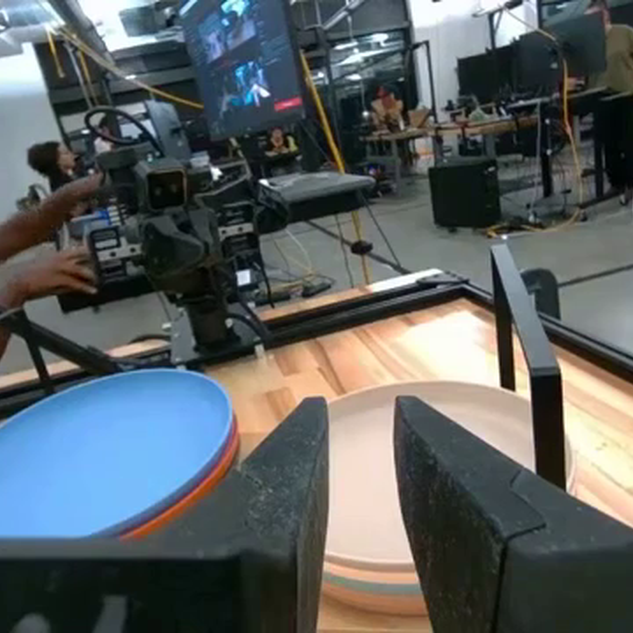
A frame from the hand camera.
<question>What move in the plane at right angles to the fingers makes the tool tip face the bright blue plate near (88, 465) head-on?
(A) 184 mm to the right / 203 mm down
(B) 184 mm to the left / 203 mm up
(C) 184 mm to the right / 203 mm up
(D) 184 mm to the left / 203 mm down</question>
<answer>D</answer>
<question>How far forward along the approach axis does the bright blue plate sit relative to the gripper's fingertips?
(A) 173 mm
(B) 272 mm</question>
<answer>B</answer>
